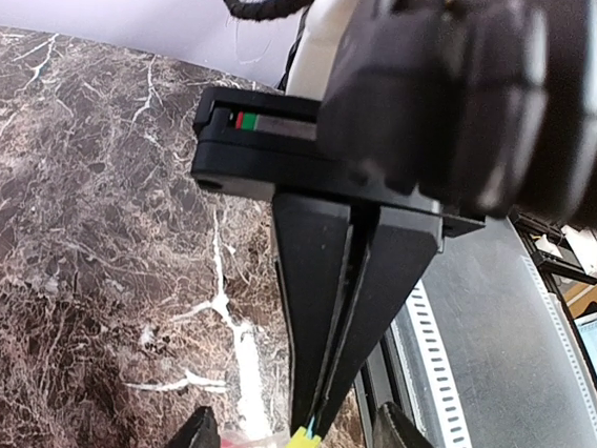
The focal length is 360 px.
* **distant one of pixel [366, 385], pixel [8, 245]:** pixel [366, 385]
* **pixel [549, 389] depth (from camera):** 38.7 centimeters
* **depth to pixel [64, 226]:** 25.1 centimeters
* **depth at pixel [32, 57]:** 36.6 centimeters
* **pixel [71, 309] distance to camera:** 21.4 centimeters
